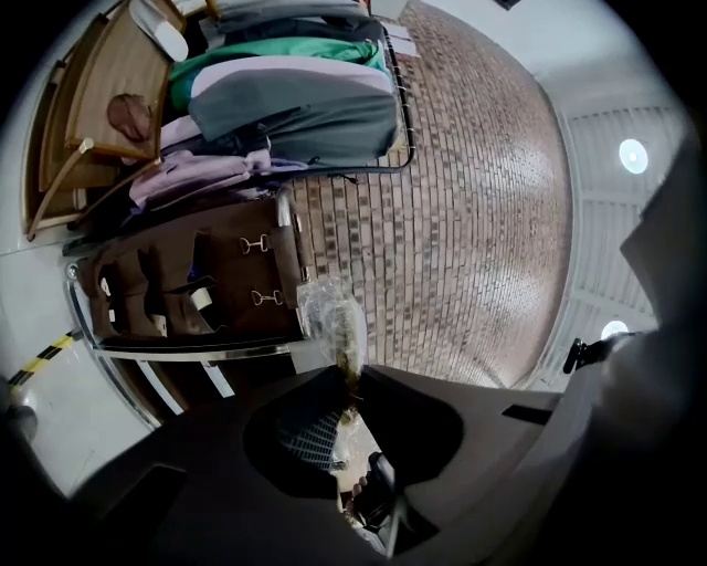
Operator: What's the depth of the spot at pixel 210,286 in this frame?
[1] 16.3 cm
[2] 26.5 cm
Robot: [2] 26.5 cm
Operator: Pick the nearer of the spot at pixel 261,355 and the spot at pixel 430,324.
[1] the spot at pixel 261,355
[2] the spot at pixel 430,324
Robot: [1] the spot at pixel 261,355
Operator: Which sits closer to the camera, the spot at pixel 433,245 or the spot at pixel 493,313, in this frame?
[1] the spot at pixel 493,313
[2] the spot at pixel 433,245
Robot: [2] the spot at pixel 433,245
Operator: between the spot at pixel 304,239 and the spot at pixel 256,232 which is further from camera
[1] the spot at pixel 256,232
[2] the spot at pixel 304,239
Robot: [2] the spot at pixel 304,239
